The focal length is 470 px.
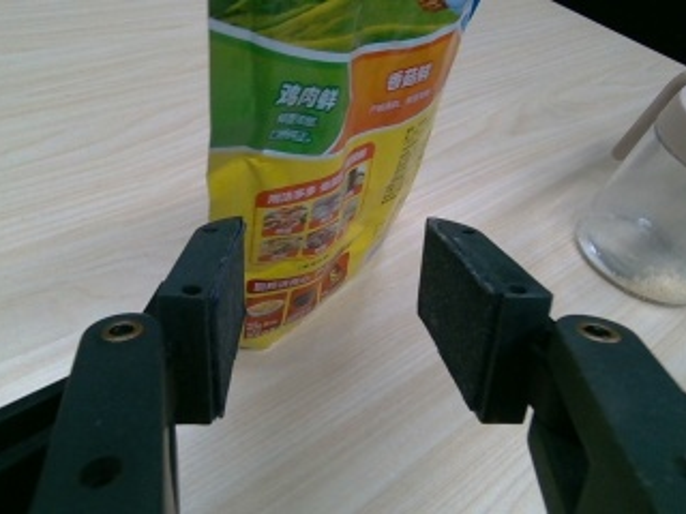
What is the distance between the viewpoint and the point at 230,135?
4.52 inches

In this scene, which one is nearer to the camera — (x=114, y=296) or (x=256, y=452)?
(x=256, y=452)

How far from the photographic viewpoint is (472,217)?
0.966 feet

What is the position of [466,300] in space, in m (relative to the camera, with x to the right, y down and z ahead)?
(0.023, 0.008, 0.092)

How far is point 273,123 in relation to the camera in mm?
117

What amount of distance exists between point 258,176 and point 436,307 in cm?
6.0

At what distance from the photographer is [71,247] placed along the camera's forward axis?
221 millimetres

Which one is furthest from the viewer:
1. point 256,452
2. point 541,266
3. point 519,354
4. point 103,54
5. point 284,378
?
point 103,54

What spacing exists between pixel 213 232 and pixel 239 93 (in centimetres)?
3.4

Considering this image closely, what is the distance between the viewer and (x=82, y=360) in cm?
6.4

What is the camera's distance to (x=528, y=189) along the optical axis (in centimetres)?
32.6

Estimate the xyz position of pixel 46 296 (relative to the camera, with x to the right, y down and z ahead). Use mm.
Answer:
(-136, 18, 201)

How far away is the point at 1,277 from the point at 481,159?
0.300 m

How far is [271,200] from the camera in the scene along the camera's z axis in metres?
0.137

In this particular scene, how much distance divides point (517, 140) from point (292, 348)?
0.839 feet

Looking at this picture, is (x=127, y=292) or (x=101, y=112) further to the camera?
(x=101, y=112)

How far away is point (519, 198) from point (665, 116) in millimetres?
94

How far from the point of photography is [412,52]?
14.4 cm

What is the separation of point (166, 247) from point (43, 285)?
0.058 metres

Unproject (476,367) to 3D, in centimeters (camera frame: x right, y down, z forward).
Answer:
(2.4, 2.0, 8.7)

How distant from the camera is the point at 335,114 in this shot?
127 mm

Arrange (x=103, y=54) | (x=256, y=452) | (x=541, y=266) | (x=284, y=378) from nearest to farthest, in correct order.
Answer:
(x=256, y=452) < (x=284, y=378) < (x=541, y=266) < (x=103, y=54)

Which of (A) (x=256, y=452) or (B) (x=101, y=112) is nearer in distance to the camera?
(A) (x=256, y=452)
